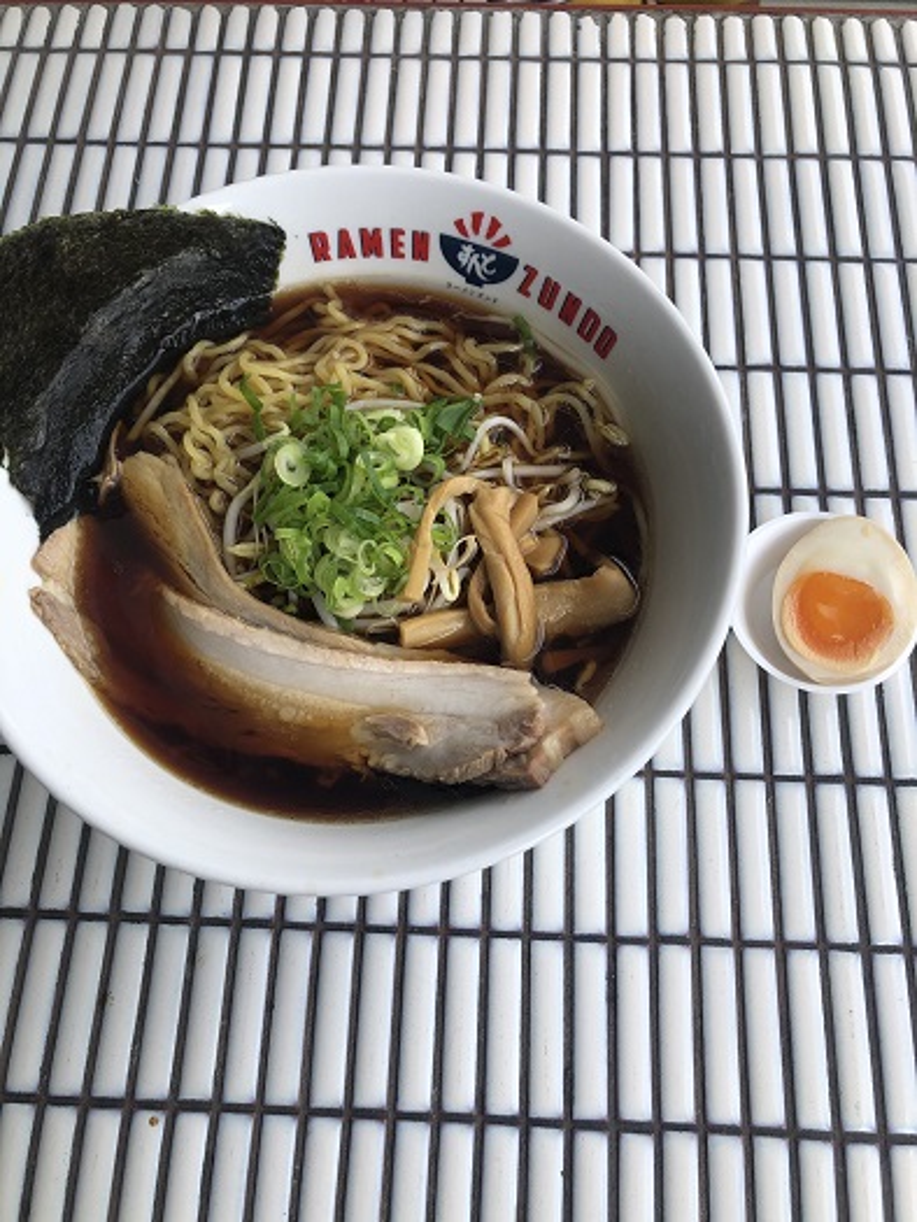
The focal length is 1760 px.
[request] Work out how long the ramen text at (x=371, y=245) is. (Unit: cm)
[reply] 3.7
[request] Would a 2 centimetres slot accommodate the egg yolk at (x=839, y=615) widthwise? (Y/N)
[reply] N
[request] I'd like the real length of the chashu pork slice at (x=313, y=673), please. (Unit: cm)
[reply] 16.1
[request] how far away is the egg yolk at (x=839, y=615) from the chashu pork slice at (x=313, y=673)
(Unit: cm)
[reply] 17.1
